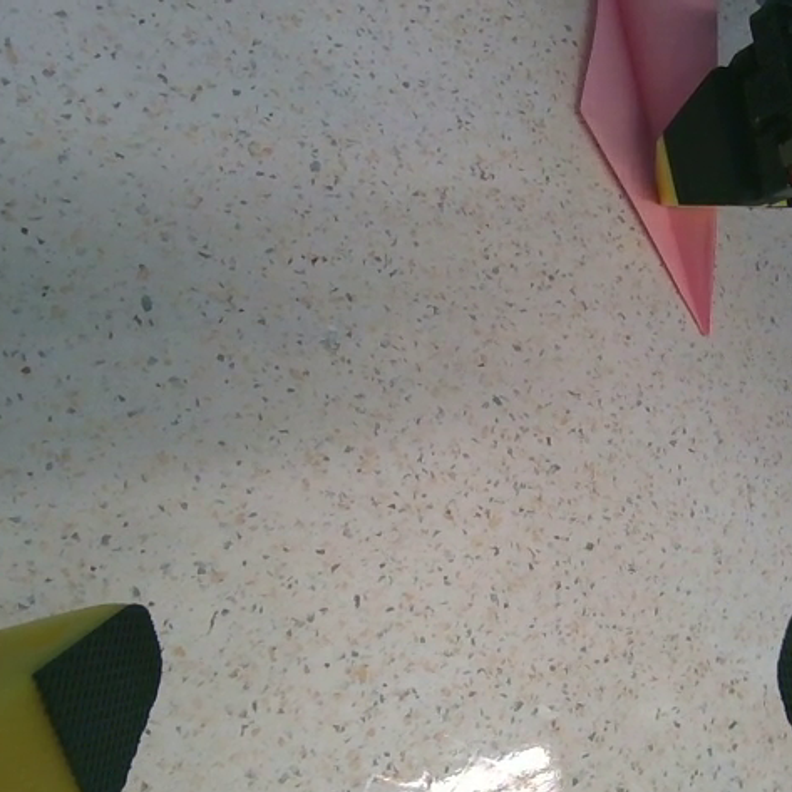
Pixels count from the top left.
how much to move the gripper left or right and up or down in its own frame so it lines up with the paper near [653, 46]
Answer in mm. 98 right, 85 up
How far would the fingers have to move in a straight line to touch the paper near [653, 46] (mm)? 356
